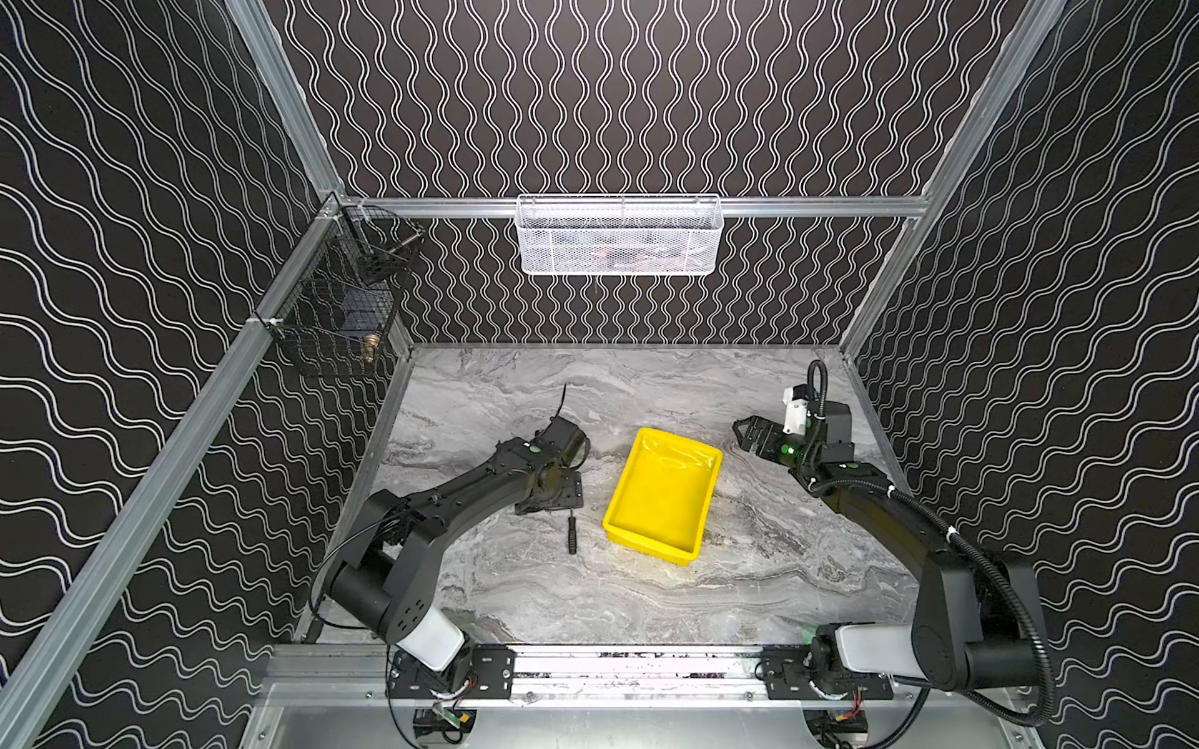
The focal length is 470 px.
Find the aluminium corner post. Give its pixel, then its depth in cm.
(920, 230), 97.2 cm
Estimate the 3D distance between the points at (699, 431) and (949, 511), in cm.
50.0
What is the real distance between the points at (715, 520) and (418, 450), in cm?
65.5
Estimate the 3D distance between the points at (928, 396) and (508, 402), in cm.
91.2
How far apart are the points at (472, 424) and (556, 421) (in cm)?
41.0
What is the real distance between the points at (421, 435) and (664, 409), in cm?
56.2
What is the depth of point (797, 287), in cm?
113.1
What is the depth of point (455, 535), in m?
0.51
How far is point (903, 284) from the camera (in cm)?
105.1
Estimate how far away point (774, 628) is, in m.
0.81
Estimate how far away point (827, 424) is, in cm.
68.6
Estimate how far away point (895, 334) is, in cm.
107.4
